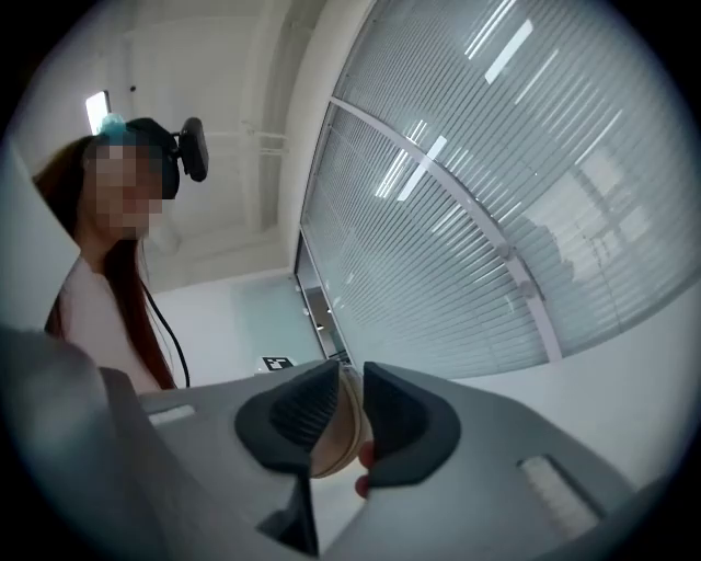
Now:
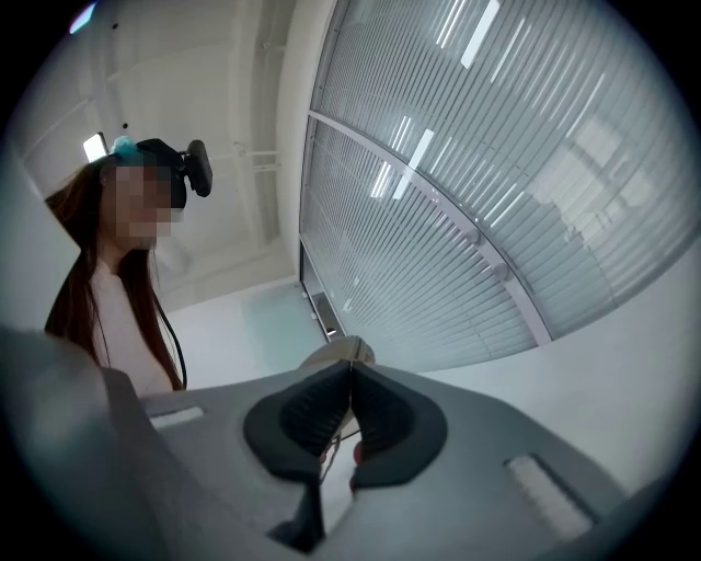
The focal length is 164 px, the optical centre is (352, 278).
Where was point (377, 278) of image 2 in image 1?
[383, 277]
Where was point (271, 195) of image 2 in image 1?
[273, 181]
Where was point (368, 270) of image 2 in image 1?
[374, 268]
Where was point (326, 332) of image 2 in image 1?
[317, 328]
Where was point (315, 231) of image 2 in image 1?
[319, 223]
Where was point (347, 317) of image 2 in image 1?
[343, 314]
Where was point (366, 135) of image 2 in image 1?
[391, 129]
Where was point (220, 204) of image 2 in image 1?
[219, 184]
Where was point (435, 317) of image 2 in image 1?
[442, 322]
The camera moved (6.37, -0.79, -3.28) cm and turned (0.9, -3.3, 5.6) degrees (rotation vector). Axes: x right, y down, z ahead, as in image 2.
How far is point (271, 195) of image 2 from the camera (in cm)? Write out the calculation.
Match in image 1: (273, 181)
Lens distortion: too large to triangulate
Estimated depth ≈ 220.9 cm
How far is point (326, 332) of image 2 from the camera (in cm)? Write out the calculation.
Match in image 1: (317, 328)
Lens distortion: small
With the camera's turn undone = (317, 328) rotated by (-0.9, 3.3, -5.6) degrees = (332, 333)
Parallax in x = 332 − 326 = 6 px, too small to triangulate
Estimated depth ≈ 210.9 cm
